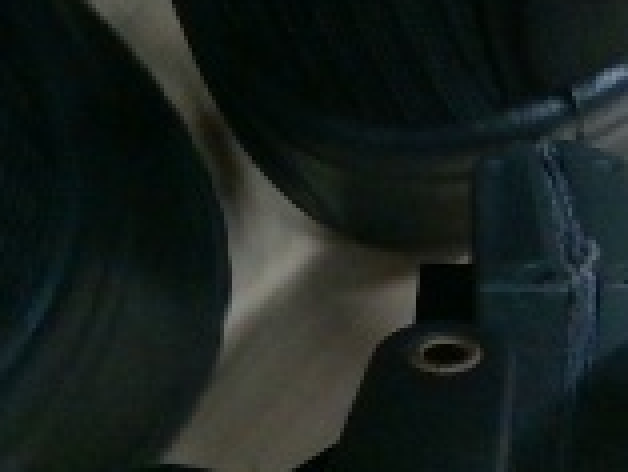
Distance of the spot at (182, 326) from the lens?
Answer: 5.4 in from the camera.
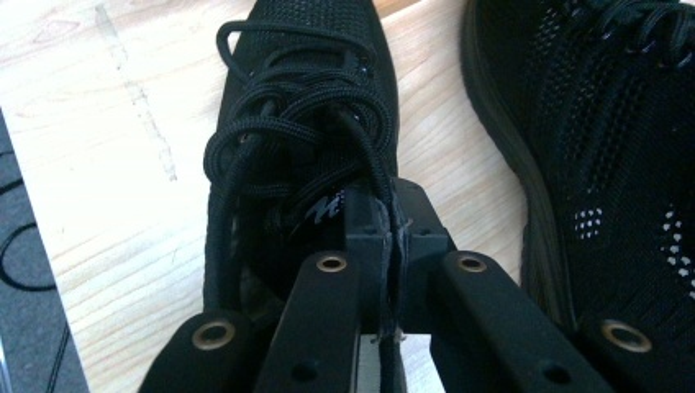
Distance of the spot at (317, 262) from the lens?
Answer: 3.0 in from the camera.
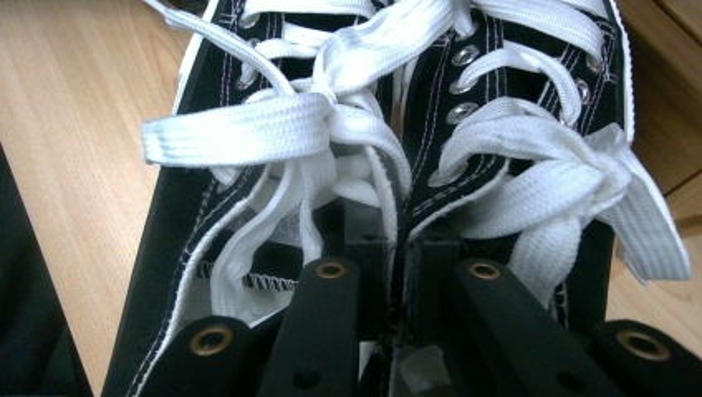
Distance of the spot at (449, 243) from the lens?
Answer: 3.1 in from the camera.
